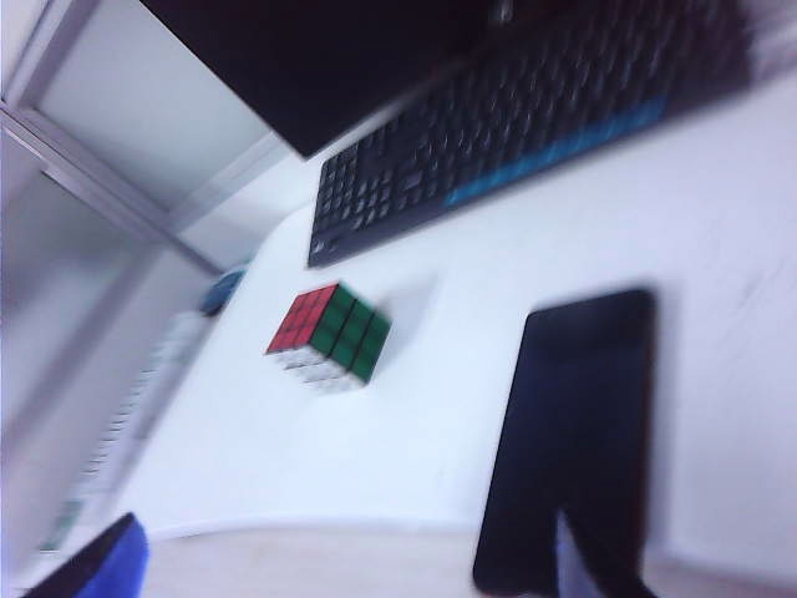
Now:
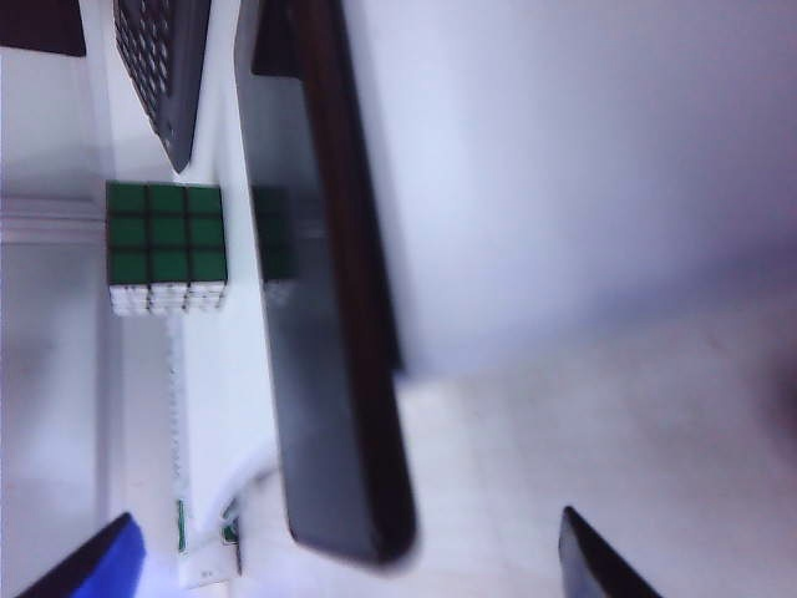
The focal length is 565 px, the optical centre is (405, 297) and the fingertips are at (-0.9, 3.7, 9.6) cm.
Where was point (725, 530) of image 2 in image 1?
out of view
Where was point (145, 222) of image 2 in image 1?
[345, 319]
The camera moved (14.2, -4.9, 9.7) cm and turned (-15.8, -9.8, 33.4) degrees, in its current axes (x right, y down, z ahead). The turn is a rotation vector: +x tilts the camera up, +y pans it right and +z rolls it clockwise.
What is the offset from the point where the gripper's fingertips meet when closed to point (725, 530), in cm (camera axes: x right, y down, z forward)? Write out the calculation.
Same point in image 1: out of view, so can't triangulate
Depth by eye ~ 10.9 cm
Right of the camera = (x - centre x) * depth / focal length = (725 - 405) * 10.9 / 565 = 6.2 cm
Down from the camera = (y - centre y) * depth / focal length = (530 - 297) * 10.9 / 565 = 4.5 cm
From the fingertips = (right, down, depth) - fingertips = (6.2, 4.5, 10.9) - (-0.9, 3.7, 9.6) = (7.1, 0.8, 1.3) cm
Would closing now pinch that exact spot? no
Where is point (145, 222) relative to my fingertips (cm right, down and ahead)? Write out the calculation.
Same point in image 1: (345, 319)
Lens distortion: small
With the camera's turn undone = (345, 319) rotated by (15.8, 9.8, -33.4) degrees = (414, 172)
Shift in x = 414 - 145 = 269 px
Pixels from centre = 414 - 405 = 9 px
Depth = (focal length * move right - pixels from centre * move ahead) / shift = (565 * 14.2 - 9 * 9.7) / 269 = (8023 - 87.3) / 269 = 7935.7 / 269 = 29.5 cm
Right of the camera = (x - centre x) * depth / focal length = (145 - 405) * 29.5 / 565 = -13.6 cm
Down from the camera = (y - centre y) * depth / focal length = (222 - 297) * 29.5 / 565 = -3.9 cm
From the fingertips = (right, down, depth) - fingertips = (-13.6, -3.9, 29.5) - (-0.9, 3.7, 9.6) = (-12.7, -7.6, 19.9) cm
Would closing now pinch that exact spot? no
